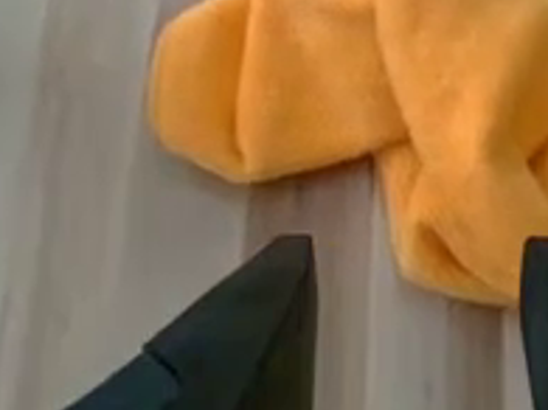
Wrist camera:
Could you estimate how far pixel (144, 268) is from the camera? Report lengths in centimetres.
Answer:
32.3 cm
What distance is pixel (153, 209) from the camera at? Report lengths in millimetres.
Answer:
330 mm
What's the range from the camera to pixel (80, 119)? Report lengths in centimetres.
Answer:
34.6 cm
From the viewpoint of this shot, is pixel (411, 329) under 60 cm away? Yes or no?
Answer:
yes
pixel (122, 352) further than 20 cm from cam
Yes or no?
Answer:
yes
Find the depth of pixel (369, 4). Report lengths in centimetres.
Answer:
30.4 cm
